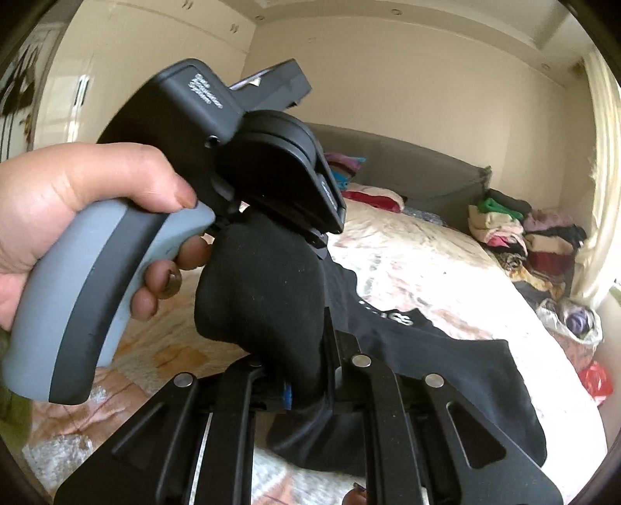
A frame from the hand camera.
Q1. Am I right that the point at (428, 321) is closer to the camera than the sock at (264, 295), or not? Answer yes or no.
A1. No.

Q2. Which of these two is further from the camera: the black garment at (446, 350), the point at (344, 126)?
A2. The point at (344, 126).

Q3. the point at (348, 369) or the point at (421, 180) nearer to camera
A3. The point at (348, 369).

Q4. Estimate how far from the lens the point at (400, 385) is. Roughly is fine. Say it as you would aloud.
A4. Seven centimetres.

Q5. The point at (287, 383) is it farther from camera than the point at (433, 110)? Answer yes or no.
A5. No.

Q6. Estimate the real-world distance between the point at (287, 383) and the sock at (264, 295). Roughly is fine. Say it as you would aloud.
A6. Three centimetres.

